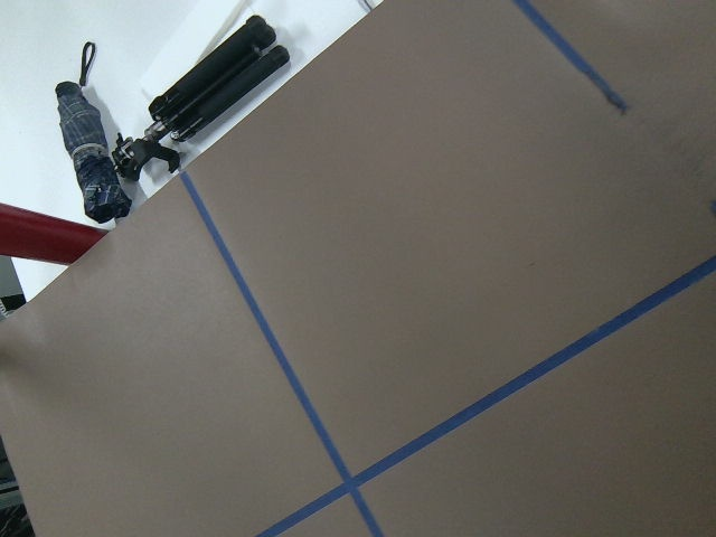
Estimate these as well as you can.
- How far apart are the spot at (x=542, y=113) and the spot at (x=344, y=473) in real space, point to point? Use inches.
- 15.4 inches
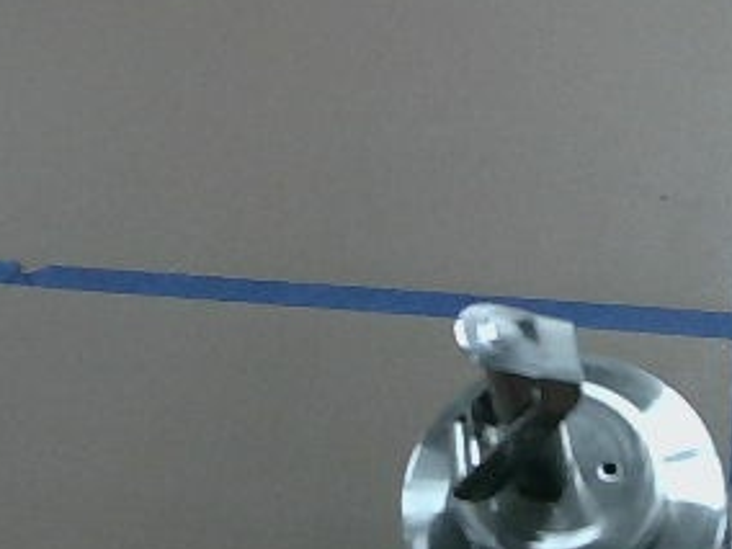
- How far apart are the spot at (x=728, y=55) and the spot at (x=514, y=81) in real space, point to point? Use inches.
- 3.3 inches
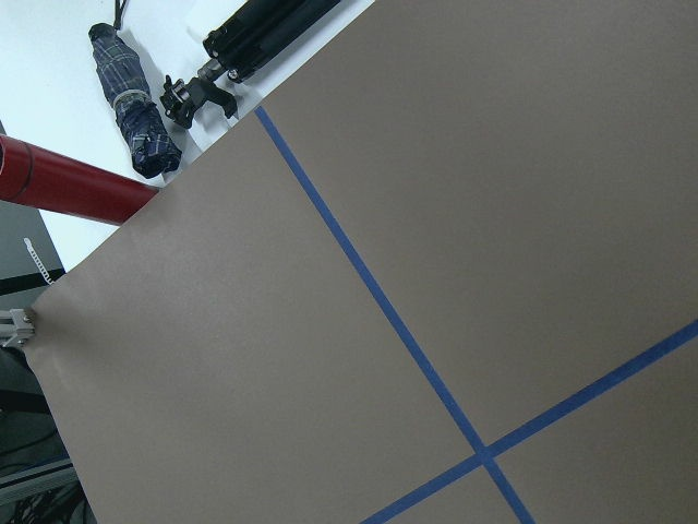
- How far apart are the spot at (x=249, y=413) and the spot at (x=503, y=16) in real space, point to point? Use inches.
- 17.4 inches
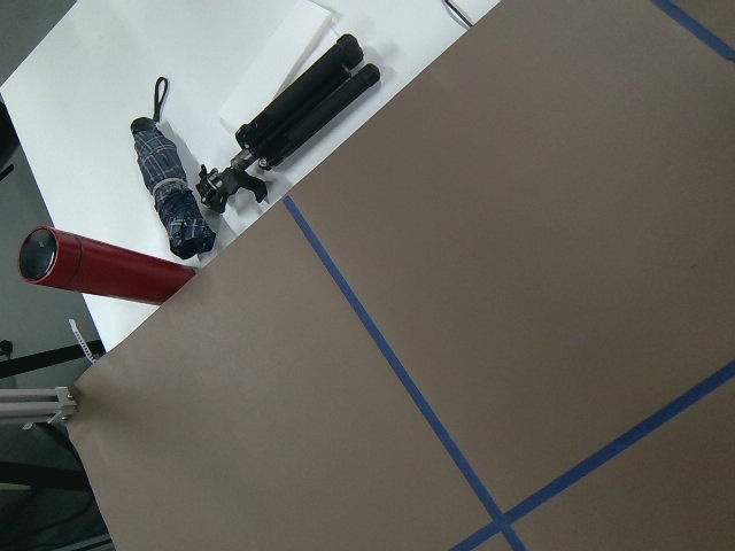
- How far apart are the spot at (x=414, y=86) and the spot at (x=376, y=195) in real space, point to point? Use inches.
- 4.9 inches
